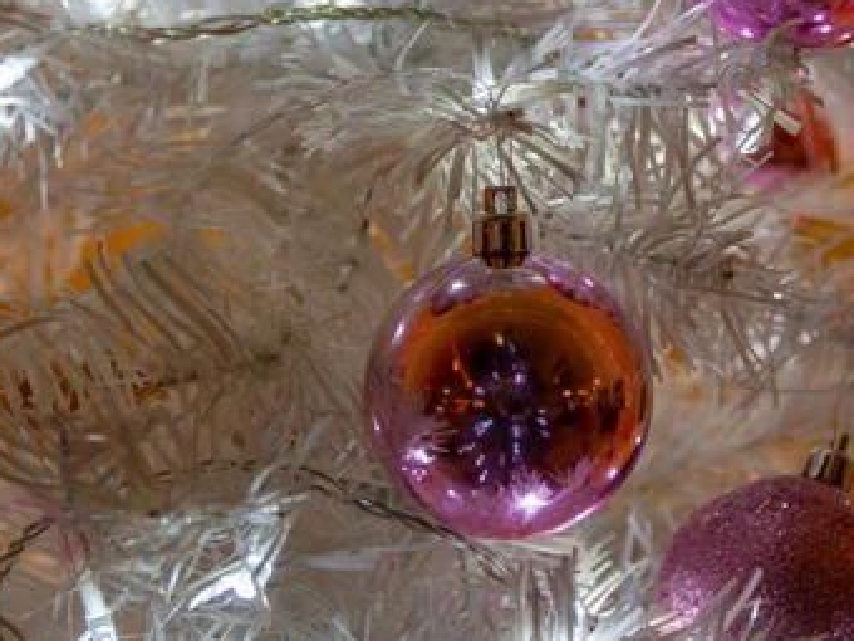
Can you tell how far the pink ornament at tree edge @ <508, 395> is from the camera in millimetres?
around 496 millimetres
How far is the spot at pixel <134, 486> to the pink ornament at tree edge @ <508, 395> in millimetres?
around 83 millimetres
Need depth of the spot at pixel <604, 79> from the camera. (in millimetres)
around 544 millimetres
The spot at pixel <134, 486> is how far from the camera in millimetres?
around 511 millimetres
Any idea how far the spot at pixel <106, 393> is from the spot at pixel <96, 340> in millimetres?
around 12 millimetres
